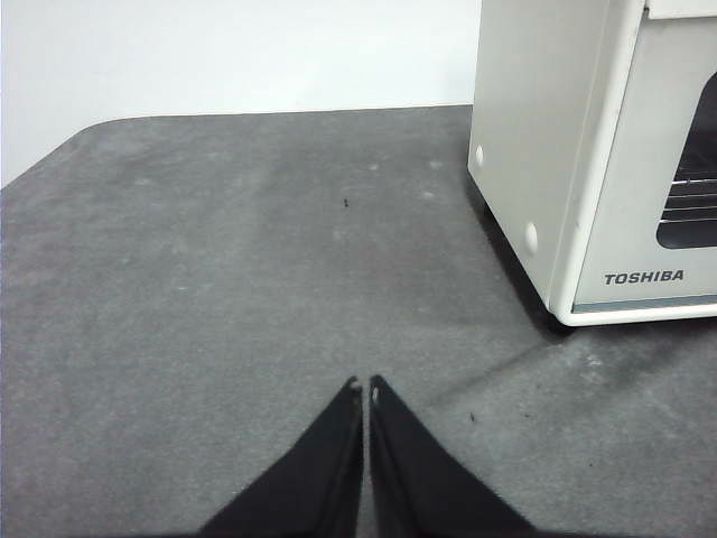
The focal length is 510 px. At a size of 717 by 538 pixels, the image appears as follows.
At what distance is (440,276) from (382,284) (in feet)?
0.137

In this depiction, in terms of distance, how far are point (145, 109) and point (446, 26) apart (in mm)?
405

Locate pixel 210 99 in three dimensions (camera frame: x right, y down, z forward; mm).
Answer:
(-207, -225, 673)

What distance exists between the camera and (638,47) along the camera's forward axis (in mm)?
196

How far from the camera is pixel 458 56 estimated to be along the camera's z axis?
2.141 feet

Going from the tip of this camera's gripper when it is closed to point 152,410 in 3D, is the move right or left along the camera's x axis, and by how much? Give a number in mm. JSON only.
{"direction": "left", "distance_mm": 111}

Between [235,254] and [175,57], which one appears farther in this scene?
[175,57]

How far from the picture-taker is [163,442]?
0.817 ft

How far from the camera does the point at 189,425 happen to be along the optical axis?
256mm

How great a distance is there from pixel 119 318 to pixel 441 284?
0.214m

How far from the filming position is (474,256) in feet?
1.242

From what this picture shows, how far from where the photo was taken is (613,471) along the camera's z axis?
22.6 cm

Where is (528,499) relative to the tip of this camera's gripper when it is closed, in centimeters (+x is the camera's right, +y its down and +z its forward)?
(6.8, 7.0, 8.4)

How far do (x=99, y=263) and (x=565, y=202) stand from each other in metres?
0.332

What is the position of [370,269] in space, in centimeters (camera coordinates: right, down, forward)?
(0.2, 0.0, 36.8)

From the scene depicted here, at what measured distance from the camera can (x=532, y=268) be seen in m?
0.290

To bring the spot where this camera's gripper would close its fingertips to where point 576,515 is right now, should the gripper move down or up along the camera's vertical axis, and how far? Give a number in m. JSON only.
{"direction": "down", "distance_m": 0.074}

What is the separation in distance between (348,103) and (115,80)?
30.0 cm

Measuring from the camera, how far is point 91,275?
1.229ft

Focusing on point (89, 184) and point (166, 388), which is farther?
point (89, 184)

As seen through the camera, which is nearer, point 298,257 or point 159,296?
point 159,296

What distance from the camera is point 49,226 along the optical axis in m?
0.441

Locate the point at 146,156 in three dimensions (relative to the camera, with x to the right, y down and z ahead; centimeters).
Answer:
(-24.8, -12.7, 57.3)

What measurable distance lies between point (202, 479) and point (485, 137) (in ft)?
0.953

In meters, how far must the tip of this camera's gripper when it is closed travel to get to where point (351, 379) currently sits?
0.132

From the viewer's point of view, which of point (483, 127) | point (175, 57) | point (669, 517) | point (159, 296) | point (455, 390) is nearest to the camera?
point (669, 517)

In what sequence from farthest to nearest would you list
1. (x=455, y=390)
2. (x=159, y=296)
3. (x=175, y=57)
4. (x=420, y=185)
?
1. (x=175, y=57)
2. (x=420, y=185)
3. (x=159, y=296)
4. (x=455, y=390)
